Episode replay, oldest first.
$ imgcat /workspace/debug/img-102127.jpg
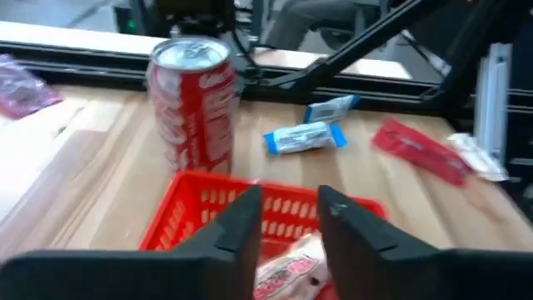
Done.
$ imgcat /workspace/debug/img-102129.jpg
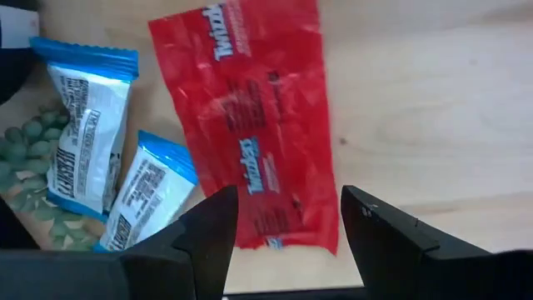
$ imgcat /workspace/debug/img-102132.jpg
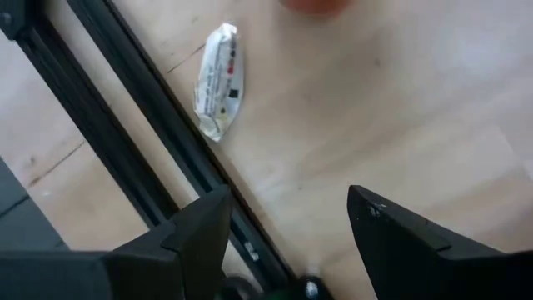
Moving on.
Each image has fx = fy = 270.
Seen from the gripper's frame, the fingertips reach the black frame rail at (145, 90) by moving 10.0 cm left, 3.1 cm up and 10.3 cm forward.
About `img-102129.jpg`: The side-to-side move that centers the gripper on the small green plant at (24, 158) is 10.9 cm left.
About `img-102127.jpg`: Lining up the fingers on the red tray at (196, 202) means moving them 6.5 cm left and 5.1 cm down.
